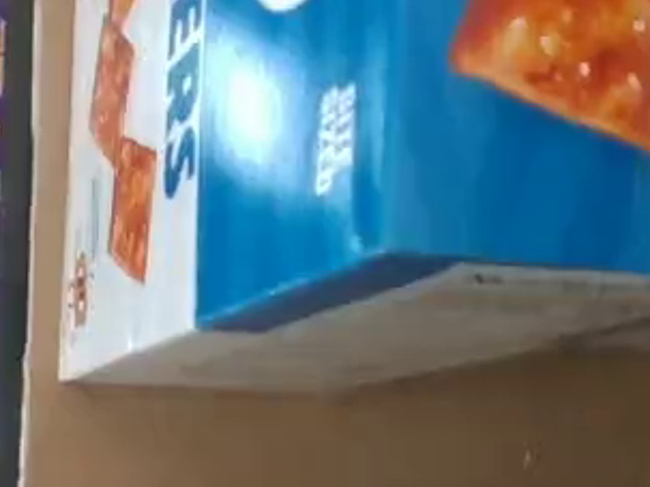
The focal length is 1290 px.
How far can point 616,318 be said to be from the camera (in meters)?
0.189

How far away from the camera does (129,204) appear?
0.265 metres

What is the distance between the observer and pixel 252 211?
7.43 inches

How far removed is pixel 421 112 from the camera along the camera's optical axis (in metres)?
0.144

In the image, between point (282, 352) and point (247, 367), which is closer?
point (282, 352)

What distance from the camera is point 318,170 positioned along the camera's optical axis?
6.47 inches

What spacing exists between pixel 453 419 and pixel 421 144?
24.0 cm

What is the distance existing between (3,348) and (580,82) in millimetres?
261

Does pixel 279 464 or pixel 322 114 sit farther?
pixel 279 464

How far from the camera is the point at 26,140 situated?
0.375 m

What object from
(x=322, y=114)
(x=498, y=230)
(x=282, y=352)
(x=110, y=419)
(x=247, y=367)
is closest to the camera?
(x=498, y=230)

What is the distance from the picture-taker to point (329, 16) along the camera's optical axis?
170 mm

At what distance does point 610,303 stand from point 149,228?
0.340 ft

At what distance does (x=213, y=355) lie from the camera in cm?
25.2

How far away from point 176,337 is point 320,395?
137mm

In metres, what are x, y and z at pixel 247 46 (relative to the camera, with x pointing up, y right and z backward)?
(0.030, -0.012, -0.200)

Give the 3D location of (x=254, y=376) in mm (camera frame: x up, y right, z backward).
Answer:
(-31, -17, -304)

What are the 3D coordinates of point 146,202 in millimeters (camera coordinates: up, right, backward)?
(8, -34, -251)

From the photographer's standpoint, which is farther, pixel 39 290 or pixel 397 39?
pixel 39 290

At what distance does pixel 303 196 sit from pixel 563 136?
0.124ft

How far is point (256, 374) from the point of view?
0.975ft

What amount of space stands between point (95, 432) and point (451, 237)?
0.213 meters

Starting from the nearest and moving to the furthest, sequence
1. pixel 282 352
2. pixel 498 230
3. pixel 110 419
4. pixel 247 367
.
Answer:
pixel 498 230, pixel 282 352, pixel 247 367, pixel 110 419
